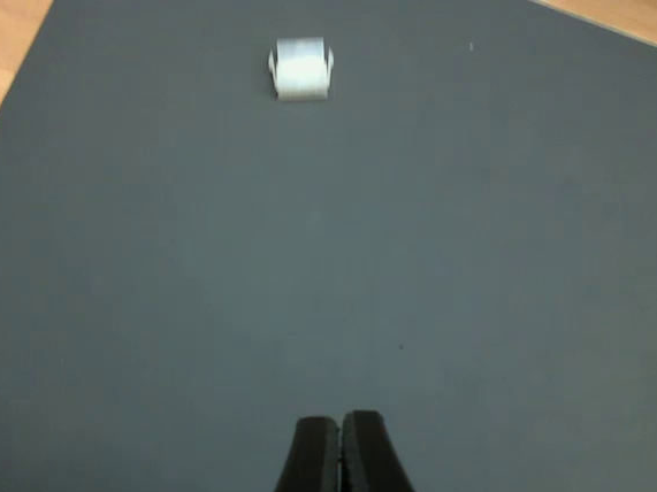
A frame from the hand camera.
Planning a pinch grasp on the terminal: how wide is it?
Answer: 30 mm
What is the depth value of the terminal?
Answer: 334 mm
